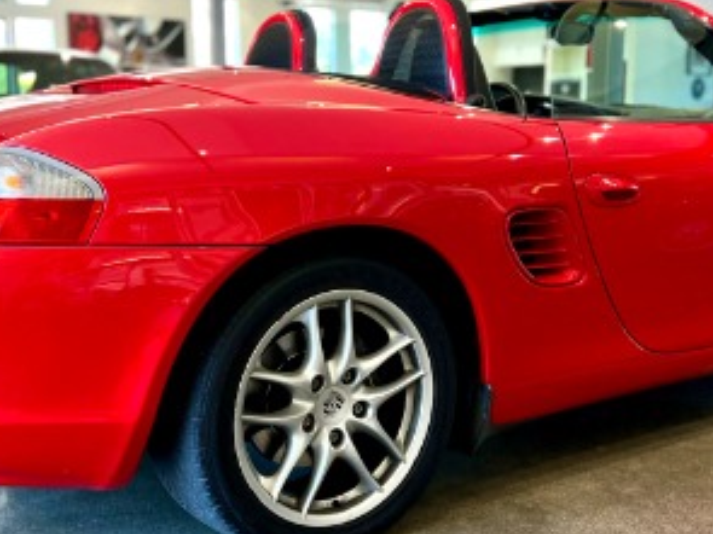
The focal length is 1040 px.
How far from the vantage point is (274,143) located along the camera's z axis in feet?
6.25

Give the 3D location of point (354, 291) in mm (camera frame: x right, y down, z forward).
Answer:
(-3, 47, 1983)

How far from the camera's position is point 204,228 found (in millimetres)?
1785

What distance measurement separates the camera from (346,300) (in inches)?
78.4

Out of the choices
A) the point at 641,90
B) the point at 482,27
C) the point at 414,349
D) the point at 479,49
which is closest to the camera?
the point at 414,349

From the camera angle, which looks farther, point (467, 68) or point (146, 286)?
point (467, 68)

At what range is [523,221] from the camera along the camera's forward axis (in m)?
2.17

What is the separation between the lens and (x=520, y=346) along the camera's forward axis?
7.23 feet

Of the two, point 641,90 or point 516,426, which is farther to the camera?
point 641,90

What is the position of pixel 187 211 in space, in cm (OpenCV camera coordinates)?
(-28, -9, 178)

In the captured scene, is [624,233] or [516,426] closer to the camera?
[624,233]

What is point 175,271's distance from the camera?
1764mm

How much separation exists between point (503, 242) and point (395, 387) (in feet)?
1.23

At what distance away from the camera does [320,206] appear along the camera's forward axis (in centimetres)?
189

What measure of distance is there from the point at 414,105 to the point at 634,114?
2.94 ft

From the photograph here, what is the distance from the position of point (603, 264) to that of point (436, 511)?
665mm

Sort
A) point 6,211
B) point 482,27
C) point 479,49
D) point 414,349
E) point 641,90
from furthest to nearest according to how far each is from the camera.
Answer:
point 641,90, point 482,27, point 479,49, point 414,349, point 6,211

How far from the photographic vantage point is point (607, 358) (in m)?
2.37

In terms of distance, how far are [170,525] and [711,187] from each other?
150cm

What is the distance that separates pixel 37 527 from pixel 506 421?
1033mm

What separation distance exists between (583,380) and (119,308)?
111 centimetres

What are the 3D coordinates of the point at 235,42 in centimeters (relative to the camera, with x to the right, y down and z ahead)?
(-256, -479, 2258)

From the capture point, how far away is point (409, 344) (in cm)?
207
